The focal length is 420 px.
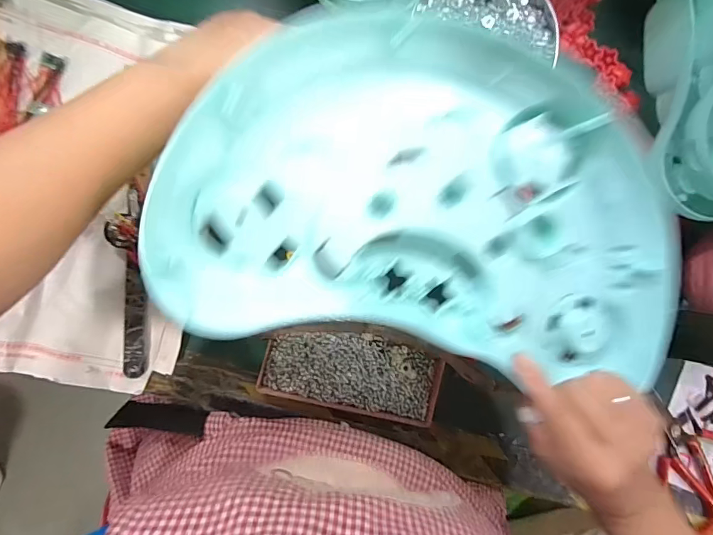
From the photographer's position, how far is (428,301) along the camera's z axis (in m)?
0.297

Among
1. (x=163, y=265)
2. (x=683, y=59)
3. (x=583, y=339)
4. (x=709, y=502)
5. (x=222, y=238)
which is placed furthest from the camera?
(x=709, y=502)

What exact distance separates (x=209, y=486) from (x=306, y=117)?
0.211 metres

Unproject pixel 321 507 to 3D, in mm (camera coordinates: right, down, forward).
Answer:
(-16, 115, 209)

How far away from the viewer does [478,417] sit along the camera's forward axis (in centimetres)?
40.9

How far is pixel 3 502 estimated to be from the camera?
3.299 feet

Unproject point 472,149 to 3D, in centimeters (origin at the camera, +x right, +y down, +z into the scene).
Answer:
(8.3, -8.4, 28.5)

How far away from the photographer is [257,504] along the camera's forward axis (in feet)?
0.674

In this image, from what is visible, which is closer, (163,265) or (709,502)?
(163,265)

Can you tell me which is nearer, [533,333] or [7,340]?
[533,333]

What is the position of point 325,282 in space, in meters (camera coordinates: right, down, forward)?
(-0.019, 0.009, 0.274)

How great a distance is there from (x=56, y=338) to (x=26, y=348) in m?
0.022

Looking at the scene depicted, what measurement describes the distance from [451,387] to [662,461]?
24.7 centimetres

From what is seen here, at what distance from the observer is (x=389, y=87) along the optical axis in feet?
0.865

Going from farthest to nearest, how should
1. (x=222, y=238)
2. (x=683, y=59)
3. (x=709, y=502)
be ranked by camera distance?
(x=709, y=502)
(x=683, y=59)
(x=222, y=238)

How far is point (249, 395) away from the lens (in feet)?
1.260

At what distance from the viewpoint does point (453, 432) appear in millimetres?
410

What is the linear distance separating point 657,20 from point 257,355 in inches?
18.93

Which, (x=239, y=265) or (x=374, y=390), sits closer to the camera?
(x=239, y=265)

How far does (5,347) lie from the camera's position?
0.346 m

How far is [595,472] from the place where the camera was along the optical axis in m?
0.244

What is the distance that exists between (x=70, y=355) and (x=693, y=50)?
0.581 m

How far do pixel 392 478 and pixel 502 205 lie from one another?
0.213 metres
